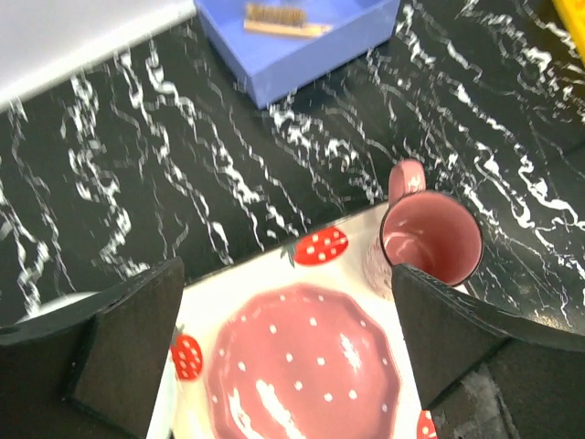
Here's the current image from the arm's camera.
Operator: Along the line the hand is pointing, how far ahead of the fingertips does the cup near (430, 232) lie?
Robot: 15.0 centimetres.
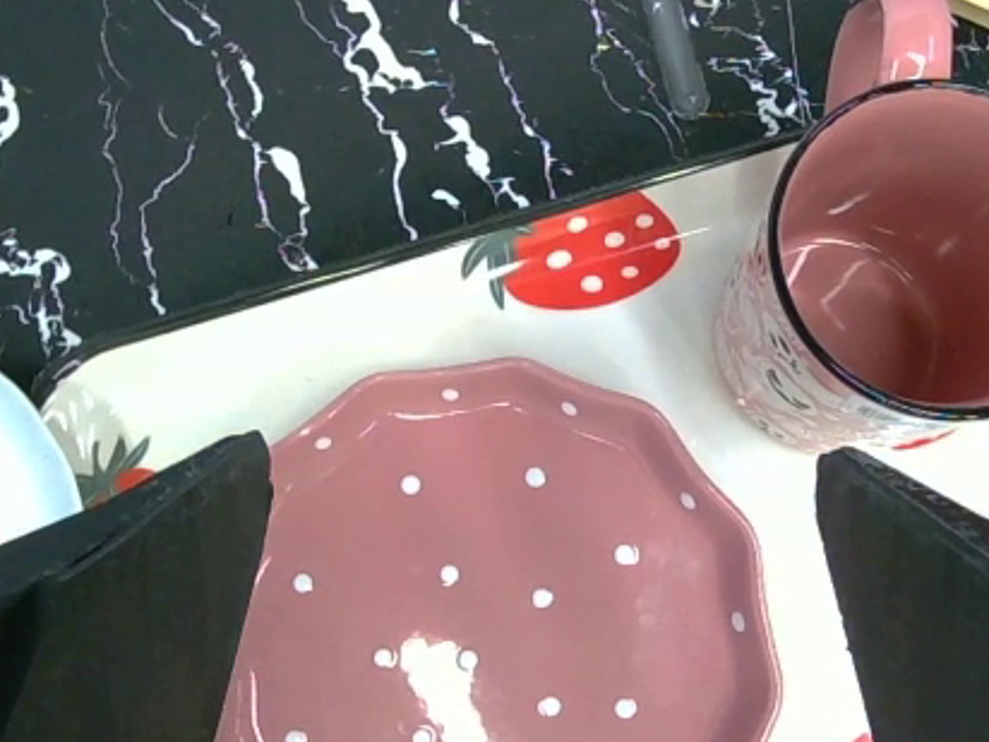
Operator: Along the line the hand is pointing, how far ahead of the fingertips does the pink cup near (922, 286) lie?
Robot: 14.4 centimetres.
